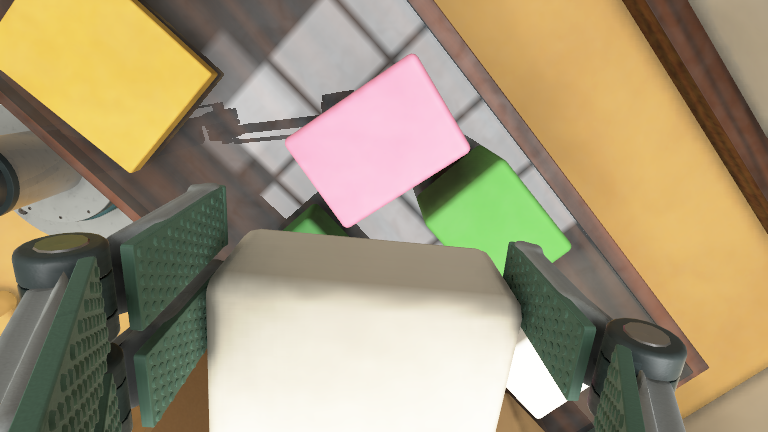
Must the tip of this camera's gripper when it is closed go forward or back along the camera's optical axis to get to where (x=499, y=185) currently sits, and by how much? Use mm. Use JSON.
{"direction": "forward", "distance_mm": 324}

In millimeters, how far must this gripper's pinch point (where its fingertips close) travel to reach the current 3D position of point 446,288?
33

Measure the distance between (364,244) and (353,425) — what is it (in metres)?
0.075

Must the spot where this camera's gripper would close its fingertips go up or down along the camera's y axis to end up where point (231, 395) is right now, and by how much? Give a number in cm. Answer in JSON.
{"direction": "down", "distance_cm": 4.5}

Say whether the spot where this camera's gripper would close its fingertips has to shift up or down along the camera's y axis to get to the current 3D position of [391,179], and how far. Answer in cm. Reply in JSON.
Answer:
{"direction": "up", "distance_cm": 6.7}

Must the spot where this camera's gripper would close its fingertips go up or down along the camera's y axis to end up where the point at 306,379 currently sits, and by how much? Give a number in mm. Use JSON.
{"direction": "down", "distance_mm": 39}

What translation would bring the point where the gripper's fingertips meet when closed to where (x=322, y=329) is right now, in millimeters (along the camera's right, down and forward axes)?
(-16, 18, -16)

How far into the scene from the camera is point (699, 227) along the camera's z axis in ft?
4.410

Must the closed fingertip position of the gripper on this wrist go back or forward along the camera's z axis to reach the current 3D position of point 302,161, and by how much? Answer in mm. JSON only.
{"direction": "forward", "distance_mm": 320}

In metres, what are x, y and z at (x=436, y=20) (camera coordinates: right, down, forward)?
(0.070, -0.262, 0.576)

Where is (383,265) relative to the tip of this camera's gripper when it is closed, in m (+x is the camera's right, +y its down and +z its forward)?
(0.006, -0.004, 0.003)

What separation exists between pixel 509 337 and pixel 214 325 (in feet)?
0.359

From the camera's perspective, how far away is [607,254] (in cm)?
68.7

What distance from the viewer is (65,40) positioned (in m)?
0.527

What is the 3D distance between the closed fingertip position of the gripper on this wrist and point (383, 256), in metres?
0.015

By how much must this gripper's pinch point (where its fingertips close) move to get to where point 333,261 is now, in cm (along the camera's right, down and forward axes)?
(-1.4, -0.5, 0.1)

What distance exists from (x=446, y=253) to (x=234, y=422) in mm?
112

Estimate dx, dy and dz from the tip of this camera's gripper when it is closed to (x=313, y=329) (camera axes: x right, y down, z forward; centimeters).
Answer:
(-1.9, 1.8, -1.7)

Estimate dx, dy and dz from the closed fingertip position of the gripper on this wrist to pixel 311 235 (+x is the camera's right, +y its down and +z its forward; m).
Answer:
(-0.027, -0.015, 0.026)

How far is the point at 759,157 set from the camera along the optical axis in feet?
3.894
